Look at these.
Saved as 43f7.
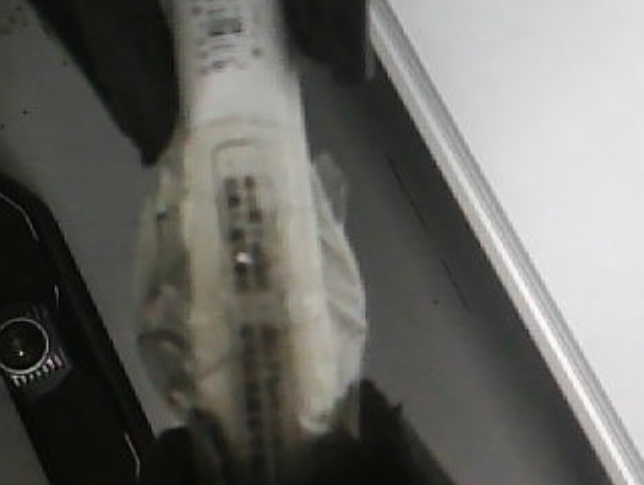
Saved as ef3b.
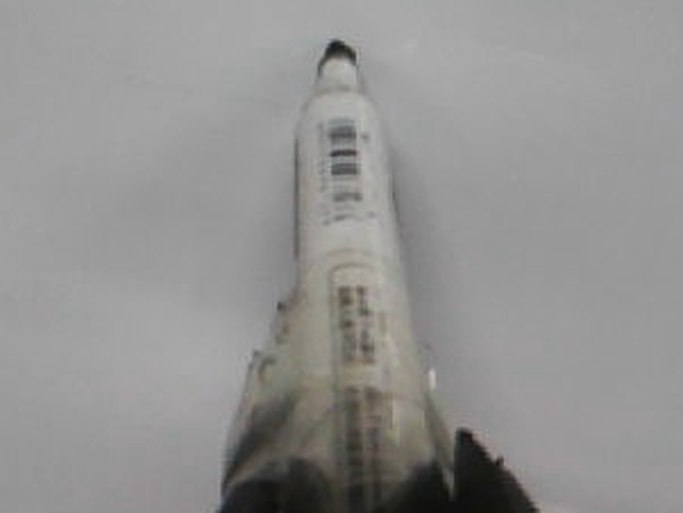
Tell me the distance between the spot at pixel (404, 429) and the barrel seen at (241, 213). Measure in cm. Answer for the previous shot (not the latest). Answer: ~3.1 cm
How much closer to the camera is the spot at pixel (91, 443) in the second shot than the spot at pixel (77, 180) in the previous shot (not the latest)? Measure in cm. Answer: 85.5 cm
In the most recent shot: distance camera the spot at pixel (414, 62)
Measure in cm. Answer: ~19.7 cm
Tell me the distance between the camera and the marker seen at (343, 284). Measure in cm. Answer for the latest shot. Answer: ~16.0 cm
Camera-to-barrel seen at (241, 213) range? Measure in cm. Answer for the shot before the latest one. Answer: ~11.4 cm
